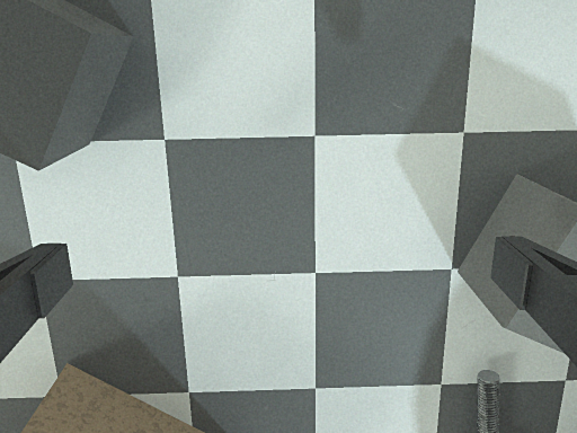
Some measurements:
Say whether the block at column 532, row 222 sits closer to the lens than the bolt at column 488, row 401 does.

yes

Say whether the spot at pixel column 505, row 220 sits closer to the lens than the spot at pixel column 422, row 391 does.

yes

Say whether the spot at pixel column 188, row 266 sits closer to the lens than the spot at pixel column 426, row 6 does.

no

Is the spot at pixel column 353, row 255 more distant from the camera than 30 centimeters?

no

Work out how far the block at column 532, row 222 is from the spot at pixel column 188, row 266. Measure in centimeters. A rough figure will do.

11 centimeters

